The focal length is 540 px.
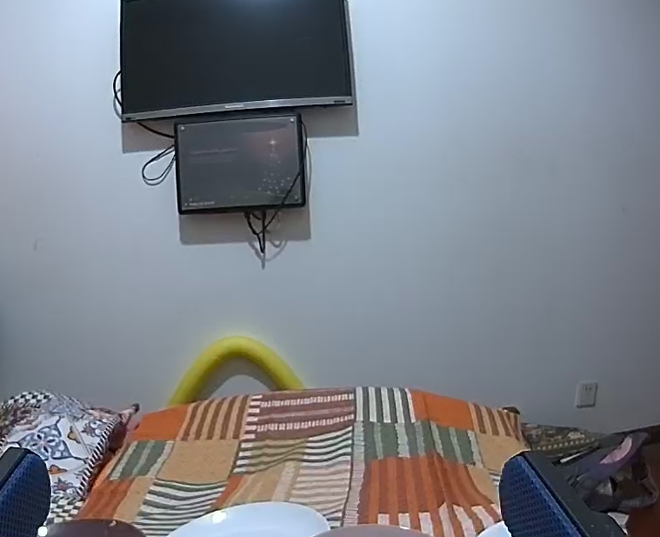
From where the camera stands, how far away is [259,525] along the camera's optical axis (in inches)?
21.74

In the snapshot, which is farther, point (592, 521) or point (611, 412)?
point (611, 412)

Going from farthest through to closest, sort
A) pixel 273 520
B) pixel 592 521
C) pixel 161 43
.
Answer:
1. pixel 161 43
2. pixel 273 520
3. pixel 592 521

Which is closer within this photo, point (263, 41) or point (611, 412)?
point (263, 41)

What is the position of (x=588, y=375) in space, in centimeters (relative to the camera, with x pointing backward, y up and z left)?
(-181.5, -37.8, -97.2)

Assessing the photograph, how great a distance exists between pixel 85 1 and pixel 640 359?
95.62 inches

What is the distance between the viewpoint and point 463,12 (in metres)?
1.67

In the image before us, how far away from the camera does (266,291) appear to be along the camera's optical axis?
1706mm

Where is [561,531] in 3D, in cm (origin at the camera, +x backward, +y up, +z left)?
(-8.5, -4.7, -4.4)

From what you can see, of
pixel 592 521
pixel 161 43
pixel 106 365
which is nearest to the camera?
pixel 592 521

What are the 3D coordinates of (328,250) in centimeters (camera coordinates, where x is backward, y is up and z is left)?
(-170.5, 5.8, 0.5)

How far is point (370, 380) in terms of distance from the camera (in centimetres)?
175.2

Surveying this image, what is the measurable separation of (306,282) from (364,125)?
1.755 feet

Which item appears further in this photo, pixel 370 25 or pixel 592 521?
pixel 370 25

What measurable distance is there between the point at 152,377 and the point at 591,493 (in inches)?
57.94

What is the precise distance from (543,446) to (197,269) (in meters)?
1.24

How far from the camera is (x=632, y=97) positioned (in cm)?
173.2

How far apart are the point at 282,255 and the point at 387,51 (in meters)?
0.76

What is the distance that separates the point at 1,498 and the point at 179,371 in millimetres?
1711

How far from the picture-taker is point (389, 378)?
175.7 centimetres

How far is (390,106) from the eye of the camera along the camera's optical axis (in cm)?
167.8

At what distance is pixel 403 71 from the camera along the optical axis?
167.1 centimetres

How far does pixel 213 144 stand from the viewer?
1577 mm
